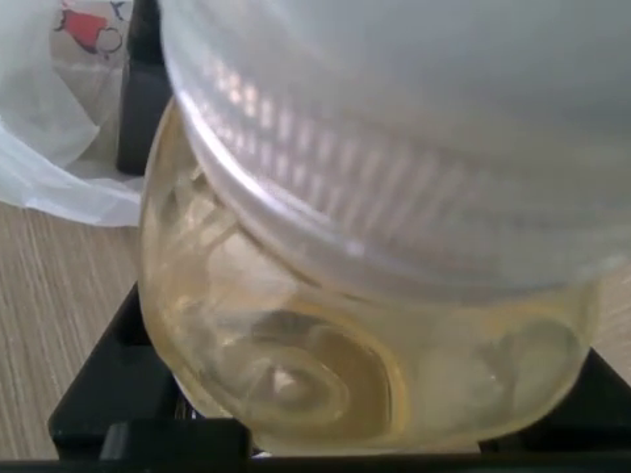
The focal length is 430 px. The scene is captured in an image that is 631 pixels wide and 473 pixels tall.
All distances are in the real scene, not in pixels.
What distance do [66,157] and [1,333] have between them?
0.406ft

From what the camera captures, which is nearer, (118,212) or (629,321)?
(118,212)

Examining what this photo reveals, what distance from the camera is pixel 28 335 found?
21.1cm

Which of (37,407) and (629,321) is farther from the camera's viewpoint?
(629,321)

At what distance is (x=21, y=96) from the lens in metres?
0.282

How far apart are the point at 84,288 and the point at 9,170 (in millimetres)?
77

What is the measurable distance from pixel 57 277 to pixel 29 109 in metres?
0.134

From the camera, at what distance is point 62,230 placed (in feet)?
0.820

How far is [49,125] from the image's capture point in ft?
0.934

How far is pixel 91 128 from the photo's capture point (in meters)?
0.294

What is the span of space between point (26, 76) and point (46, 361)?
0.695ft

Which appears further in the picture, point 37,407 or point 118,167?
point 118,167

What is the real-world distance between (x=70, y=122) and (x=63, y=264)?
11.5cm

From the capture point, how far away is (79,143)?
0.935 feet

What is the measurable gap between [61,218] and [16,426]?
12.1 centimetres

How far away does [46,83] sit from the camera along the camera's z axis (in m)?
0.300

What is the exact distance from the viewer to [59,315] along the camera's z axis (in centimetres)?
22.3

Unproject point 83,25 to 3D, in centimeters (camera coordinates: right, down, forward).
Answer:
(-17.5, -16.0, 30.7)

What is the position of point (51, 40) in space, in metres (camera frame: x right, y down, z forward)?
(-0.199, -0.149, 0.305)

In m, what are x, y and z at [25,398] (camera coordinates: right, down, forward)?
(-0.141, 0.079, 0.196)

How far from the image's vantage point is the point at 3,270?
22.2 centimetres
